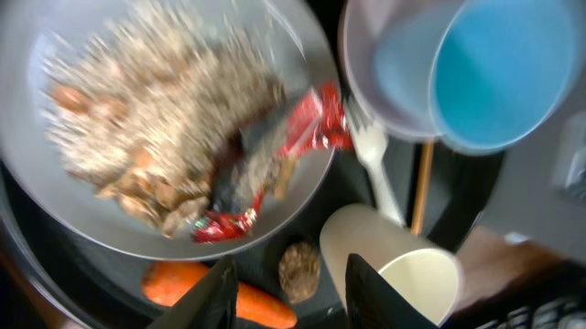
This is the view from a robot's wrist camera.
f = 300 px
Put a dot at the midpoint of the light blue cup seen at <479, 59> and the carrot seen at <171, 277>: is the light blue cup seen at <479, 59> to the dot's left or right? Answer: right
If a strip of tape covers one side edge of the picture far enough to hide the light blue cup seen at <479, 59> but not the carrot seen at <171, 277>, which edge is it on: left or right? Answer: right
